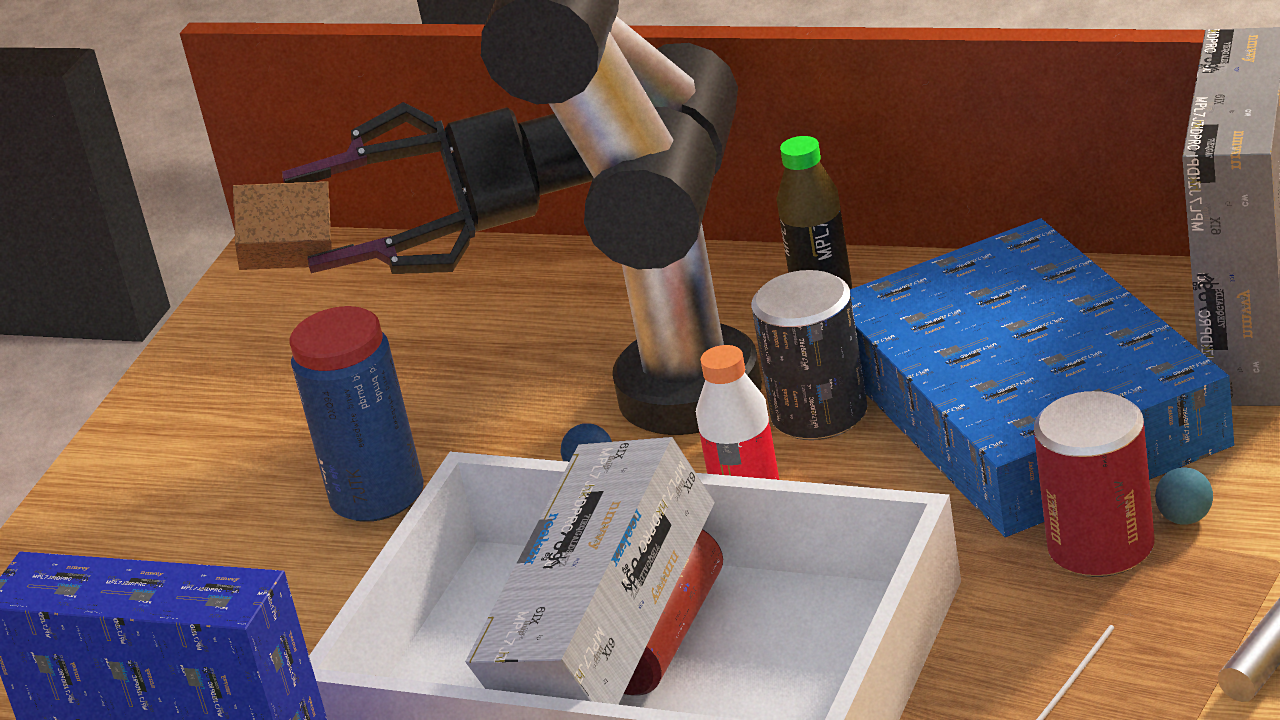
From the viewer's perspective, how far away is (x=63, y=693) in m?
1.846

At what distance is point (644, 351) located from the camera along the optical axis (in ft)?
7.590

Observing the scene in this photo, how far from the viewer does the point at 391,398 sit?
2243 mm

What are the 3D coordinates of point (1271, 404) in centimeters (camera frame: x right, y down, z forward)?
(46.3, 3.3, 221.7)

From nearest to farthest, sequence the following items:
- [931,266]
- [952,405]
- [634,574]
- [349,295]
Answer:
1. [634,574]
2. [952,405]
3. [931,266]
4. [349,295]

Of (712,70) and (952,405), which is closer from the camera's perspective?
(952,405)

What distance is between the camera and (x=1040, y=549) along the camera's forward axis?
6.958ft

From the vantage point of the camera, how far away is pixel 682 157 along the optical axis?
7.301ft

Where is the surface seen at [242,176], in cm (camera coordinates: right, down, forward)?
(-35.2, -16.2, 267.9)

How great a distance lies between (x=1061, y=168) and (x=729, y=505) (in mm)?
460

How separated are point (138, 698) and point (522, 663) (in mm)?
258

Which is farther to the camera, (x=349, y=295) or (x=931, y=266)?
(x=349, y=295)

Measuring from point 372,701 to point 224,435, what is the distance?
18.83 inches

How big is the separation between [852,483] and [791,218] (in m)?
0.252

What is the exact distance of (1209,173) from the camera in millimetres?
2120

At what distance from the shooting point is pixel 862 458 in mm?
2250

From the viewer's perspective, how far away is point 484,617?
2.157 m
